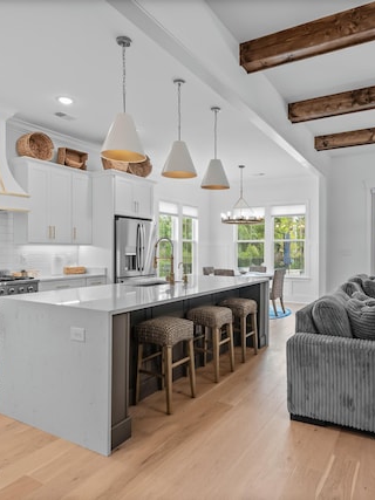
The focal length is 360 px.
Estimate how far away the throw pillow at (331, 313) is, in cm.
261.9
